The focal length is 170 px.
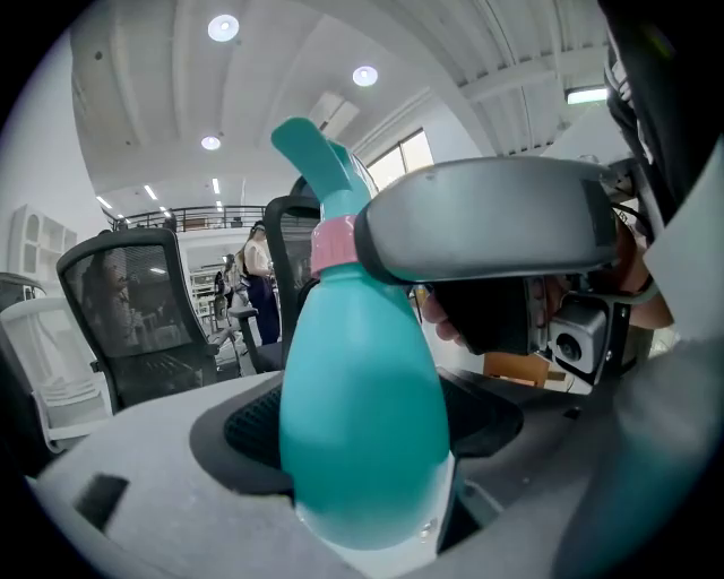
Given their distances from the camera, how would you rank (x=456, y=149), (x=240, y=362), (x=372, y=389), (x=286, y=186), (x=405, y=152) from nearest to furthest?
(x=372, y=389) < (x=240, y=362) < (x=456, y=149) < (x=405, y=152) < (x=286, y=186)

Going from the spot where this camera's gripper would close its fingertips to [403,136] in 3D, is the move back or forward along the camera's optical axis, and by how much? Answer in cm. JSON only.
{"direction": "forward", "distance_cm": 357.0}

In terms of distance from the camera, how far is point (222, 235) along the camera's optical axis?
4.11 meters

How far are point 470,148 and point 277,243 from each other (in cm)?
400.1

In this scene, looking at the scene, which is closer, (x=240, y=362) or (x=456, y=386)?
(x=456, y=386)

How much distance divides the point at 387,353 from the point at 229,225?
631.7 cm

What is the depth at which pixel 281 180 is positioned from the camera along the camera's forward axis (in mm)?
4743

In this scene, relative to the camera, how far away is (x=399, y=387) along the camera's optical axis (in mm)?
64

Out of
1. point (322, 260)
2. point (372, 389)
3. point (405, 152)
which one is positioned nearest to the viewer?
point (372, 389)

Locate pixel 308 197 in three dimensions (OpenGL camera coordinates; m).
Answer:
(-0.160, 0.272, -0.460)

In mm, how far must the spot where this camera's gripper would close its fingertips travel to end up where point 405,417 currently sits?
52

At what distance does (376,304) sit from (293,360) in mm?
49

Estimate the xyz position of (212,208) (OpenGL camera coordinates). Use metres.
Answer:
(-4.505, 2.404, -3.855)

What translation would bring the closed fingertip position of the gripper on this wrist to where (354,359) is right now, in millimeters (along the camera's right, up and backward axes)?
(-11, 24, 43)

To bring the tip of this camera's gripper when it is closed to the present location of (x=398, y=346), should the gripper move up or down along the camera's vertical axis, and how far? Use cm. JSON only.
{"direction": "up", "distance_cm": 2.8}

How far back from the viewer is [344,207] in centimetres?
9.2

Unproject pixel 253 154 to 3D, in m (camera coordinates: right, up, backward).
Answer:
(-3.158, 3.927, -3.708)

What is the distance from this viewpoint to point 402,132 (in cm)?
356.6

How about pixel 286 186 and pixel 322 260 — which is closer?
pixel 322 260

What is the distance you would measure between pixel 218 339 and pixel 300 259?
1.261 feet

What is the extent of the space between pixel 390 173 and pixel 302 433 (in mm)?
5742

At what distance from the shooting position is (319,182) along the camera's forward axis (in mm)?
90

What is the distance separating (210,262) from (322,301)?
238.81 inches

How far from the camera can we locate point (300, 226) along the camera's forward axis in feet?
1.58

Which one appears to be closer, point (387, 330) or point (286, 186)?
point (387, 330)

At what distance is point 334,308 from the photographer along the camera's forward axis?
0.257 ft

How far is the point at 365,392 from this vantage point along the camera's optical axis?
6.2 centimetres
